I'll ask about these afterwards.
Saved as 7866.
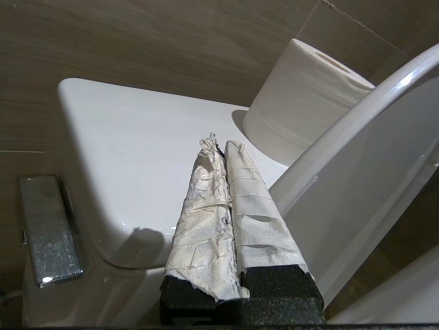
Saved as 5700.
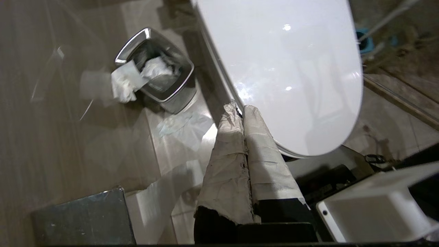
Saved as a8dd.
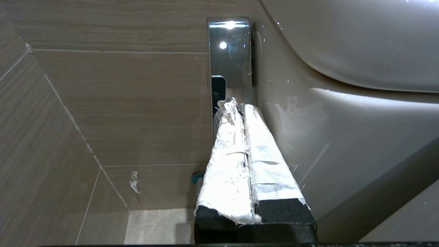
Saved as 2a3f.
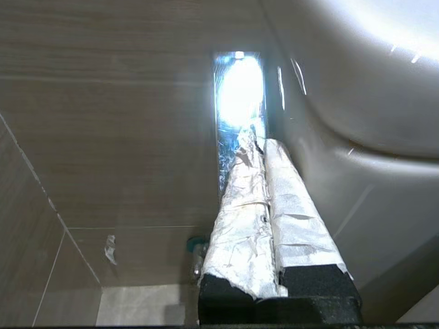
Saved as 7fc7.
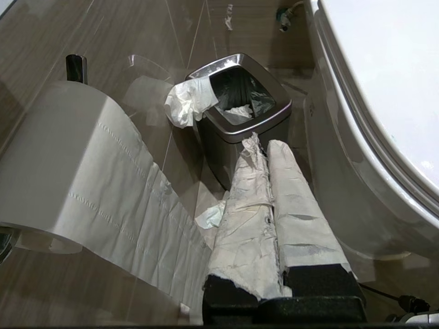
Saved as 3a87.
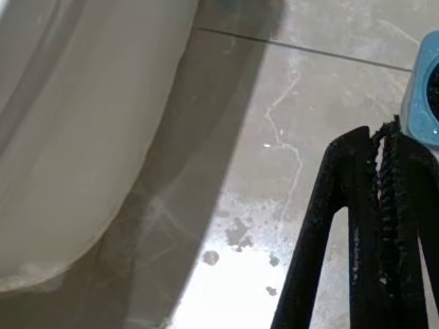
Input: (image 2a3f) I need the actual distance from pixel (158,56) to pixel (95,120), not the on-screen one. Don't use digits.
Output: Twelve centimetres
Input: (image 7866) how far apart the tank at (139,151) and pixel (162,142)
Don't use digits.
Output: Three centimetres
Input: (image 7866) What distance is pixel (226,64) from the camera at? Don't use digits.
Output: Forty-seven centimetres
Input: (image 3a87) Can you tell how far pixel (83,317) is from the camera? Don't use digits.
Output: Sixty-six centimetres
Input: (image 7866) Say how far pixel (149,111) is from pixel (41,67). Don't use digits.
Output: Fourteen centimetres
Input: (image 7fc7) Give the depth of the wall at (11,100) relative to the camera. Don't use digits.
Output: Twenty-four centimetres
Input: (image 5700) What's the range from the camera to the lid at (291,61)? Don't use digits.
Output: Fifty-seven centimetres
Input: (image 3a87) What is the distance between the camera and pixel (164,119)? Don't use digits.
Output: Seventy centimetres
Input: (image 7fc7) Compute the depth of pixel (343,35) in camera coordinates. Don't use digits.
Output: Forty-five centimetres
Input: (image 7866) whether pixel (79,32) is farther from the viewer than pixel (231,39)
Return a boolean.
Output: False
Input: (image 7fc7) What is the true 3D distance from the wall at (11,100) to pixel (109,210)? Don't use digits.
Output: Twelve centimetres
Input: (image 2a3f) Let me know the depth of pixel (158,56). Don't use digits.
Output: Thirty-two centimetres
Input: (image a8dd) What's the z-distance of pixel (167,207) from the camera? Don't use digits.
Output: Seventy-six centimetres
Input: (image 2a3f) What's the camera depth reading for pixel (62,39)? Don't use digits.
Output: Thirty centimetres
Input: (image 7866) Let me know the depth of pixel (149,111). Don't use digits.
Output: Thirty centimetres
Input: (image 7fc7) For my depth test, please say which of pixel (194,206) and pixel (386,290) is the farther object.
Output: Pixel (194,206)
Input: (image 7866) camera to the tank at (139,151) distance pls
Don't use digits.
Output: Twenty-four centimetres
